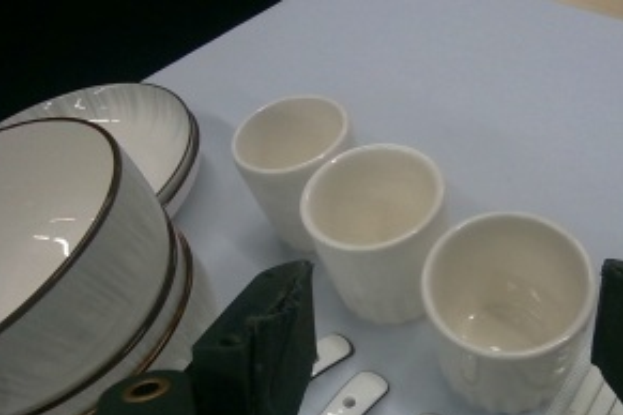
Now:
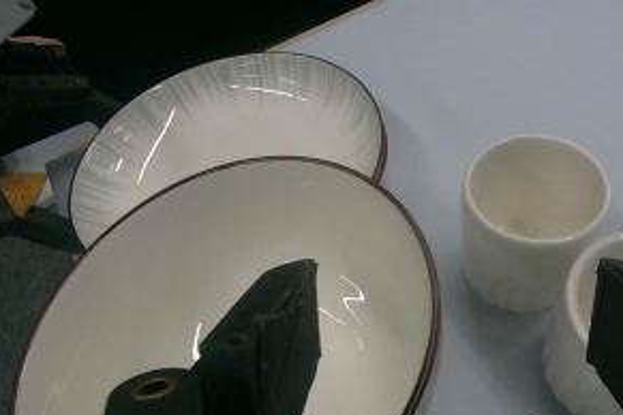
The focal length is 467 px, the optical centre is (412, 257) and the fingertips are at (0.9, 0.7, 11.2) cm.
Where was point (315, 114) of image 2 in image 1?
[147, 133]
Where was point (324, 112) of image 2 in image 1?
[153, 129]
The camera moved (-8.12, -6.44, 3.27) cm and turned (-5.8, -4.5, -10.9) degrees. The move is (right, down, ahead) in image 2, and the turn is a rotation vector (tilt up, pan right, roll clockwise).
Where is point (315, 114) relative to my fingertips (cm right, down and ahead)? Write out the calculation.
Match in image 1: (147, 133)
Lens distortion: small
With the camera's turn undone = (147, 133) rotated by (5.8, 4.5, 10.9) degrees = (217, 42)
Shift in x = 217 - 315 = -98 px
Pixels from centre = 217 - 412 = -195 px
Depth = (focal length * move right - pixels from centre * move ahead) / shift = (467 * (-8.12) - (-195) * 3.27) / (-98) = (-3792.04 - (-637.65)) / (-98) = -3154.39 / (-98) = 32.2 cm
Right of the camera = (x - centre x) * depth / focal length = (315 - 412) * 32.2 / 467 = -6.7 cm
Down from the camera = (y - centre y) * depth / focal length = (114 - 257) * 32.2 / 467 = -9.9 cm
From the fingertips = (right, down, depth) - fingertips = (-6.7, -9.9, 32.2) - (0.9, 0.7, 11.2) = (-7.6, -10.6, 21.0) cm
Between the fingers? no
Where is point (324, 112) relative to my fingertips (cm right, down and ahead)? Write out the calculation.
Match in image 1: (153, 129)
Lens distortion: small
With the camera's turn undone = (153, 129) rotated by (5.8, 4.5, 10.9) degrees = (223, 39)
Shift in x = 223 - 324 = -101 px
Pixels from centre = 223 - 412 = -189 px
Depth = (focal length * move right - pixels from centre * move ahead) / shift = (467 * (-8.12) - (-189) * 3.27) / (-101) = (-3792.04 - (-618.03)) / (-101) = -3174.01 / (-101) = 31.4 cm
Right of the camera = (x - centre x) * depth / focal length = (324 - 412) * 31.4 / 467 = -5.9 cm
Down from the camera = (y - centre y) * depth / focal length = (112 - 257) * 31.4 / 467 = -9.7 cm
From the fingertips = (right, down, depth) - fingertips = (-5.9, -9.7, 31.4) - (0.9, 0.7, 11.2) = (-6.8, -10.4, 20.2) cm
Between the fingers? no
